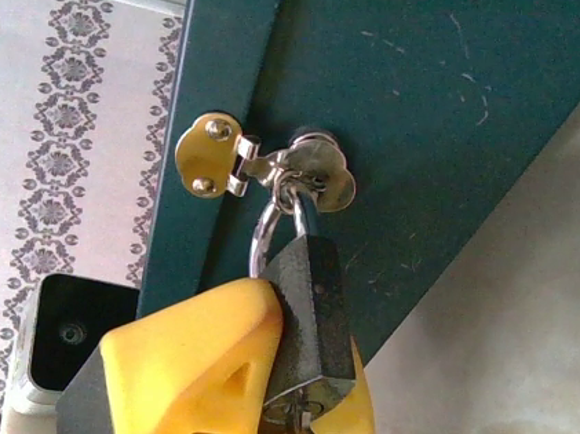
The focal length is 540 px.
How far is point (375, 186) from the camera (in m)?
0.129
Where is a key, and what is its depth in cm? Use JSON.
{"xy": [305, 430], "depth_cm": 9.3}
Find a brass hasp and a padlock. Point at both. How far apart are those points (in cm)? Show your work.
Brass hasp: pixel (223, 157), depth ≈ 11.2 cm
Padlock: pixel (309, 310), depth ≈ 9.4 cm
Gap across the image ≈ 3.5 cm
Depth gap = 11.2 - 9.4 = 1.8 cm
Straight-line distance = sqrt(gap across the image^2 + depth gap^2) = sqrt(3.5^2 + 1.8^2) = 3.9 cm
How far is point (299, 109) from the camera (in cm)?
11.2
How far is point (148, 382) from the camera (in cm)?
9.3
